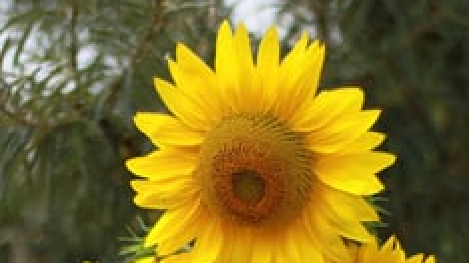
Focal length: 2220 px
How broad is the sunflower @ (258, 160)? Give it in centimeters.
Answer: Somewhere near 20.7 cm.
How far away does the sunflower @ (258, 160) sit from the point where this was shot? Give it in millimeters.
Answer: Somewhere near 1730 mm.
